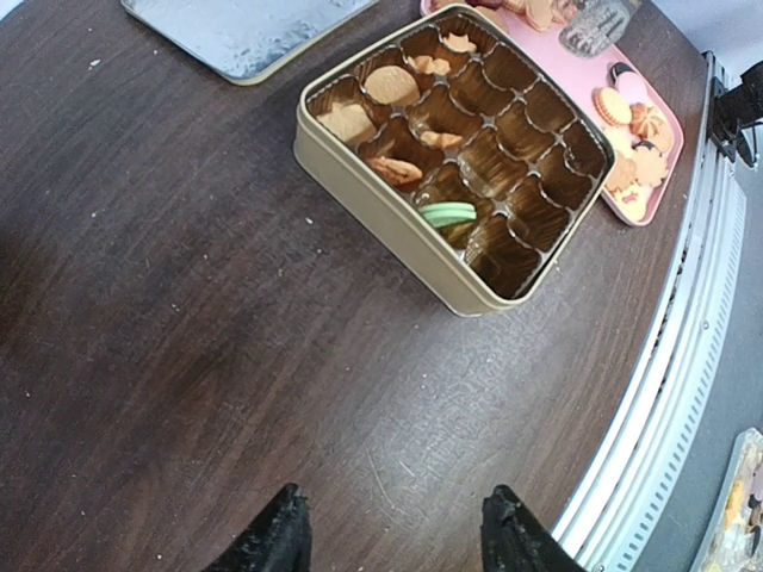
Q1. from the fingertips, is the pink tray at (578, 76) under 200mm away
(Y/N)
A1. N

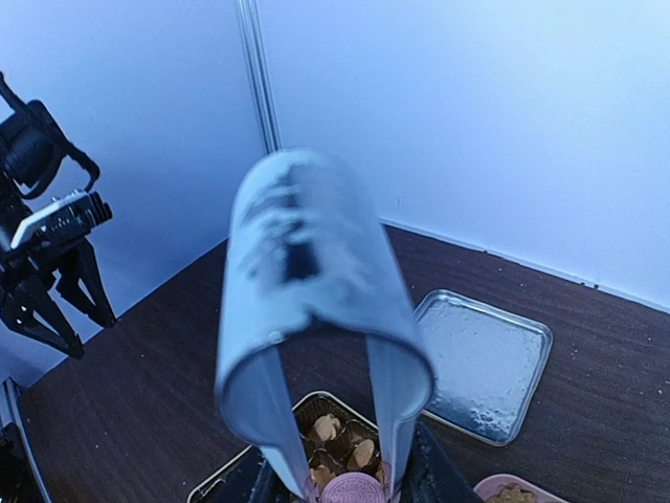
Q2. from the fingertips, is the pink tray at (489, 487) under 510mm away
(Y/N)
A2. Y

